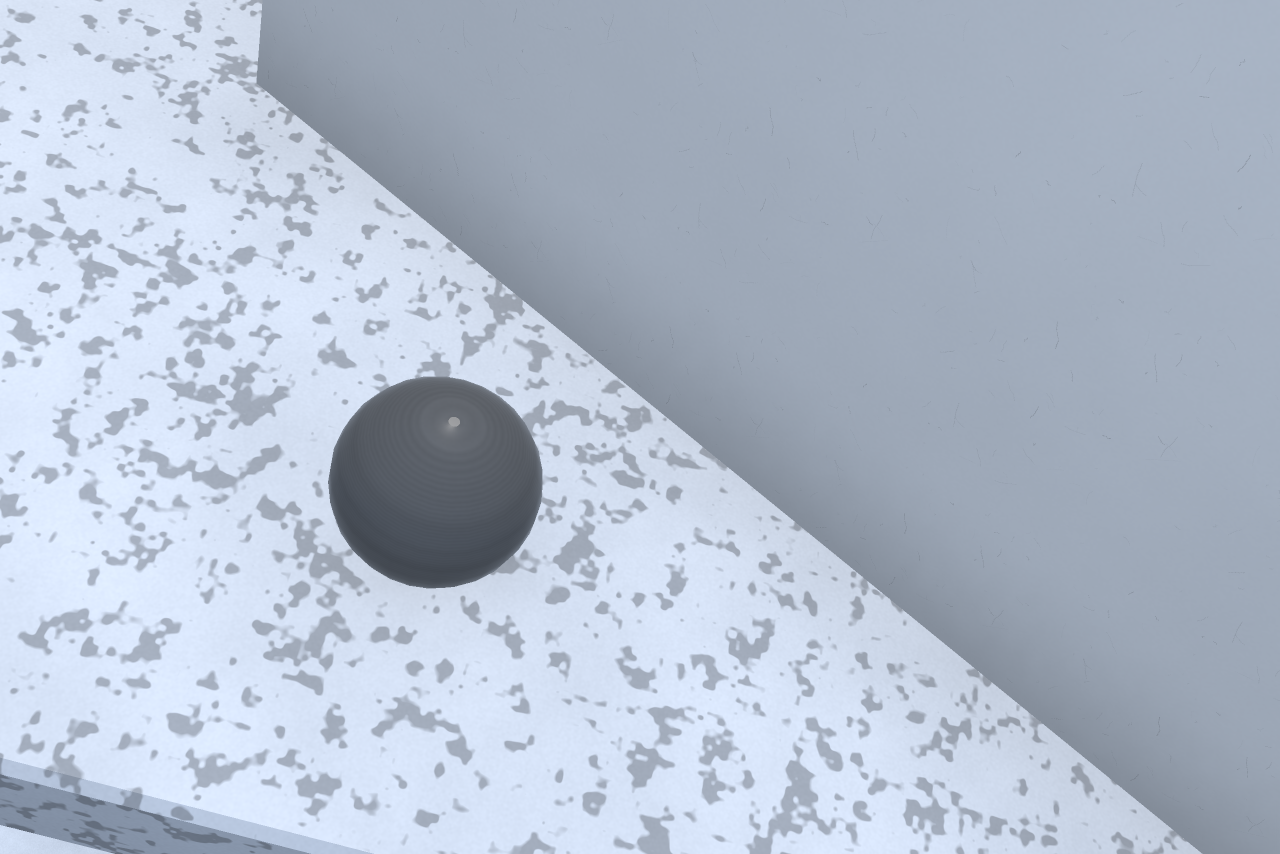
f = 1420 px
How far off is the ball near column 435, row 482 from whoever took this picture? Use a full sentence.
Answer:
Along the camera's viewing axis, the ball near column 435, row 482 is 24.7 cm out.
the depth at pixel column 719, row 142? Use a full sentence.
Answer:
From the viewpoint of this photo, pixel column 719, row 142 is 26.2 cm away.
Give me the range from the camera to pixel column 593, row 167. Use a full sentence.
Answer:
Pixel column 593, row 167 sits 28.6 cm from the camera.
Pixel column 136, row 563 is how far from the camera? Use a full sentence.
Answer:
By my estimate, pixel column 136, row 563 is 26.3 cm from the camera.
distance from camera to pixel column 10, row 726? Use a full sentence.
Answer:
The range from the camera to pixel column 10, row 726 is 24.0 cm.
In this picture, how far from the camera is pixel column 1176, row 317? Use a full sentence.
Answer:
In camera coordinates, pixel column 1176, row 317 has a depth of 22.4 cm.
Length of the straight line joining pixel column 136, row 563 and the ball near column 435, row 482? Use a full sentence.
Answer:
Between pixel column 136, row 563 and the ball near column 435, row 482, the distance is 6.2 cm.
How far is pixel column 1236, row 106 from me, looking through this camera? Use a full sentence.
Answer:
Pixel column 1236, row 106 appears at a camera distance of 20.0 cm.
